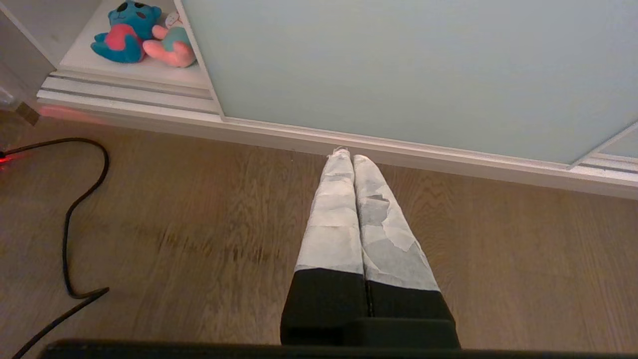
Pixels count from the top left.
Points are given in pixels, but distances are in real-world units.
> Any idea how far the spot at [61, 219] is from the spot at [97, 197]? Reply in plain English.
It comes to 0.086 meters.
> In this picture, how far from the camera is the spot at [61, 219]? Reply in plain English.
0.729 meters, roughly.
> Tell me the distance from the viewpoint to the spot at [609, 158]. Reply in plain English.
It's 0.751 meters away.
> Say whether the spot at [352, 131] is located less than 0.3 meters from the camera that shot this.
no
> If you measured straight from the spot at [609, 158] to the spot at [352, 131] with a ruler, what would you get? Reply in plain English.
They're about 0.614 meters apart.
